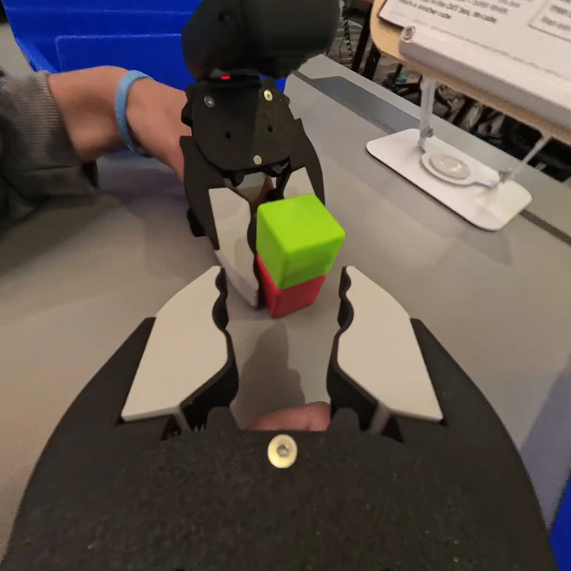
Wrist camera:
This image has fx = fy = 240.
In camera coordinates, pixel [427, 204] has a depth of 32.1 cm.
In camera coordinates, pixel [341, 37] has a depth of 284.9 cm.
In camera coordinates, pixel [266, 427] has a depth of 10.5 cm.
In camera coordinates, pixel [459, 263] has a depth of 26.6 cm.
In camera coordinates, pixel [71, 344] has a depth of 16.4 cm.
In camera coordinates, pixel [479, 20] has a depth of 22.8 cm.
